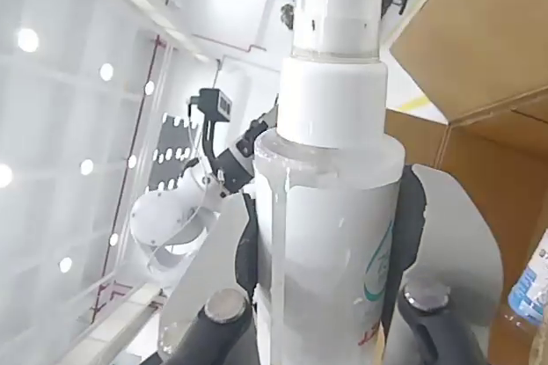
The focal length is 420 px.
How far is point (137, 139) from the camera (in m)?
7.335
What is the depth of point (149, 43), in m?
7.004
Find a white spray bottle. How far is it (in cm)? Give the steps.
Pixel: (328, 166)
Opposite edges: (256, 178), (399, 178)
Size in the image = 399 - 256 = 143 px
Real size ~ 3.5 cm
Depth = focal length * real size / size in the image = 420 * 3.5 / 143 = 10.3 cm
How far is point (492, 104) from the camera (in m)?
0.407
